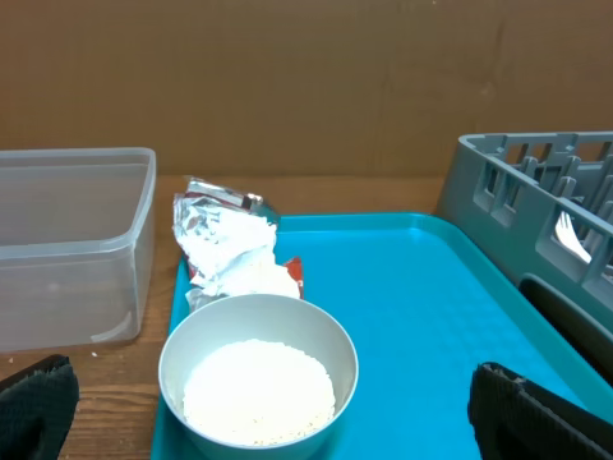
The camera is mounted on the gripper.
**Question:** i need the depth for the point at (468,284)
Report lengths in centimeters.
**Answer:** 41.3 cm.

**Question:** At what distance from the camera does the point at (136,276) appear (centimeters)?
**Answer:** 28.6 cm.

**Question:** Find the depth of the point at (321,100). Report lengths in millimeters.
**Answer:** 581 mm.

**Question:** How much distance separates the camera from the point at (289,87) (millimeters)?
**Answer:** 567 mm.

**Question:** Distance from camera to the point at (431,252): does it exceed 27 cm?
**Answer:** Yes.

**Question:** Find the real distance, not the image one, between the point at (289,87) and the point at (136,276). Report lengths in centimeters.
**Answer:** 37.4 cm.

